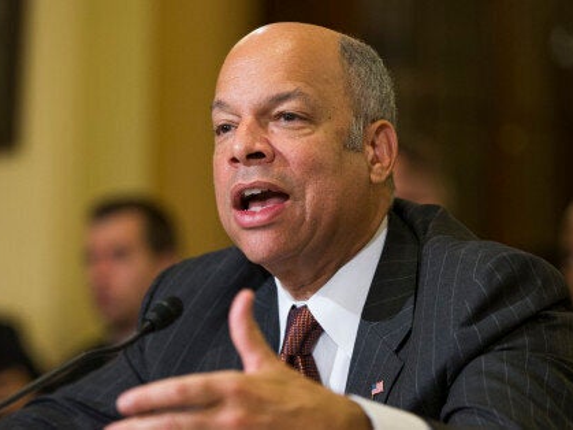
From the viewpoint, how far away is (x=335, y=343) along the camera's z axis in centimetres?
203

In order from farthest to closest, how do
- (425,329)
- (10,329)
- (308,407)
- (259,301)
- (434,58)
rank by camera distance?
(434,58)
(10,329)
(259,301)
(425,329)
(308,407)

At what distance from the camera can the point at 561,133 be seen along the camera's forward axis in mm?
6397

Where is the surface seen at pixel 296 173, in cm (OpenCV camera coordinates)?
(1, -7, 195)

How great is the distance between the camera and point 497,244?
1907 millimetres

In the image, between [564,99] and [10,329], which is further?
[564,99]

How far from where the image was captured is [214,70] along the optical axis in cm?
542

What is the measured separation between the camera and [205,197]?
5.45m

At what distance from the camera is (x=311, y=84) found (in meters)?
1.97

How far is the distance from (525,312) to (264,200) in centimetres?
47

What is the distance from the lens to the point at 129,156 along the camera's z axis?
17.3 feet

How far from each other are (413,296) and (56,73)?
11.5 feet

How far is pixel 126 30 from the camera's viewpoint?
5265 mm

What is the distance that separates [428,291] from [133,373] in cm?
59

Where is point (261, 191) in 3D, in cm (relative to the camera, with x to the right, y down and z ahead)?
(-4, -4, 198)

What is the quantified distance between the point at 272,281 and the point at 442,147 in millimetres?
4022

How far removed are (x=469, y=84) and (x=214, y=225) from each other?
1580 millimetres

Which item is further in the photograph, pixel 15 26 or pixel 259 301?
pixel 15 26

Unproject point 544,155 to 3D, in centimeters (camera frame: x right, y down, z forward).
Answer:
(130, -30, 635)

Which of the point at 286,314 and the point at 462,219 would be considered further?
the point at 462,219

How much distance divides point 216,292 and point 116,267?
218cm

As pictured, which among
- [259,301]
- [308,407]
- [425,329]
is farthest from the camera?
[259,301]

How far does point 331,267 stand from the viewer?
6.79ft
